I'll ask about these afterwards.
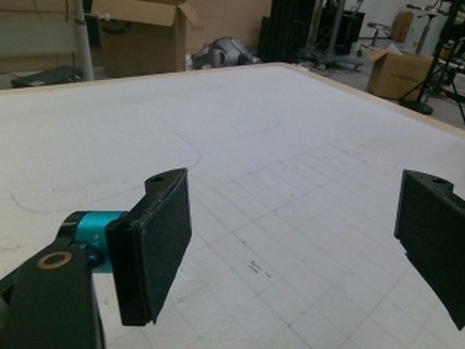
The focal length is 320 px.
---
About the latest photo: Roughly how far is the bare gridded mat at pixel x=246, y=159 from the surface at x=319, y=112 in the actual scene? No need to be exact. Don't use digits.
eighteen centimetres
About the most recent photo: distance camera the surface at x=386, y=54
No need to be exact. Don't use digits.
two hundred thirty-nine centimetres
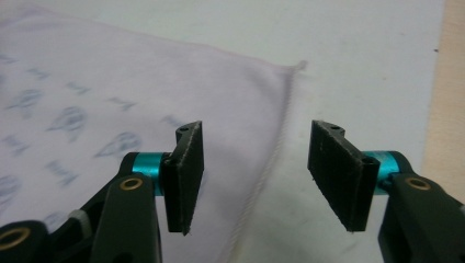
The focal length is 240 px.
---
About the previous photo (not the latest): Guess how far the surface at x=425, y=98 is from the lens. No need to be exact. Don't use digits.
two hundred forty-five centimetres
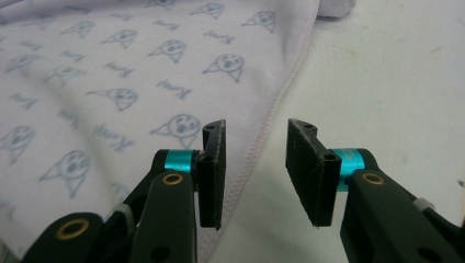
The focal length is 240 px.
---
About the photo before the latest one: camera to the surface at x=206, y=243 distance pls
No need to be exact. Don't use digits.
twelve centimetres
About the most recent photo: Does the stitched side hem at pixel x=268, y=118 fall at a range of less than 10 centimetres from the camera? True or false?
false
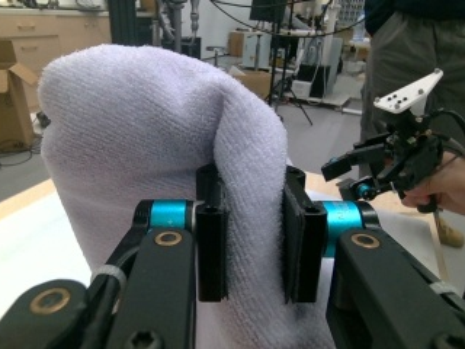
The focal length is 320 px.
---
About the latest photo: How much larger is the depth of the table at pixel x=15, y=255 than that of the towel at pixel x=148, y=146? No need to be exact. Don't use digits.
twenty-four centimetres
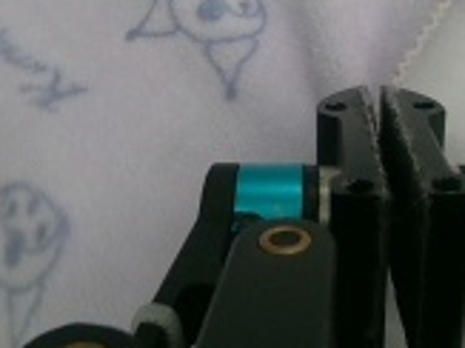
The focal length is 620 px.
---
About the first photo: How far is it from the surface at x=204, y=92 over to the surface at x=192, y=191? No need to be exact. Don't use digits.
twenty-three centimetres
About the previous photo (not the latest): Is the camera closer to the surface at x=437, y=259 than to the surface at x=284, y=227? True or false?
false
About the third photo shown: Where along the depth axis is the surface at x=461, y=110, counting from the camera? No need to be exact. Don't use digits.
thirteen centimetres
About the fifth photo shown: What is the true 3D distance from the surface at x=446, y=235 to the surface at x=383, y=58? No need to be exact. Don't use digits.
five centimetres
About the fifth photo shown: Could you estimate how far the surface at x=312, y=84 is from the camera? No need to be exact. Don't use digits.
twelve centimetres
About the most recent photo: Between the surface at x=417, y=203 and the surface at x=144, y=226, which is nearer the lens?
the surface at x=417, y=203
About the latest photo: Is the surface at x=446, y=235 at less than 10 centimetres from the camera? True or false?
true
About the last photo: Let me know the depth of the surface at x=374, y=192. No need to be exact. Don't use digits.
eight centimetres
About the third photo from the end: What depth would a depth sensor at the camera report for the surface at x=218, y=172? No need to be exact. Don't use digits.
seven centimetres
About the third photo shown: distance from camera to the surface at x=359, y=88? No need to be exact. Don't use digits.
fifteen centimetres
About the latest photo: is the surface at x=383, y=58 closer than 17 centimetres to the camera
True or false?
true
